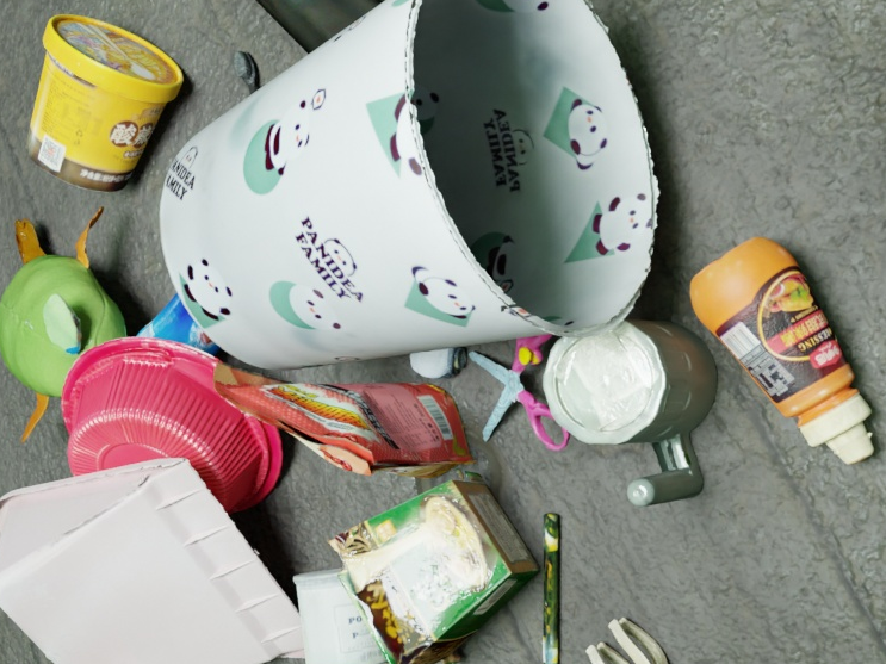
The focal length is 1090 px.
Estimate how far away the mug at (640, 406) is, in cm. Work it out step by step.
Opposite edges: (636, 320), (637, 506)
Physical size ≈ 11.9 cm
Size in the image = √((637 - 636)² + (506 - 320)²) = 186 px
Depth = focal length · physical size / size in the image = 1090 · 11.9 / 186 = 69.7 cm
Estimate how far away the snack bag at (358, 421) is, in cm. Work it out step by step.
Opposite edges: (221, 396), (461, 418)
Physical size ≈ 16.6 cm
Size in the image = √((461 - 221)² + (418 - 396)²) = 241 px
Depth = focal length · physical size / size in the image = 1090 · 16.6 / 241 = 75.1 cm
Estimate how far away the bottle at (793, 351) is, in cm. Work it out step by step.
Opposite edges: (710, 262), (875, 450)
Physical size ≈ 15.4 cm
Size in the image = √((875 - 710)² + (450 - 262)²) = 250 px
Depth = focal length · physical size / size in the image = 1090 · 15.4 / 250 = 67.1 cm
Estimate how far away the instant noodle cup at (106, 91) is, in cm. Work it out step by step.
Opposite edges: (127, 30), (59, 178)
Physical size ≈ 14.1 cm
Size in the image = √((127 - 59)² + (178 - 30)²) = 163 px
Depth = focal length · physical size / size in the image = 1090 · 14.1 / 163 = 94.3 cm
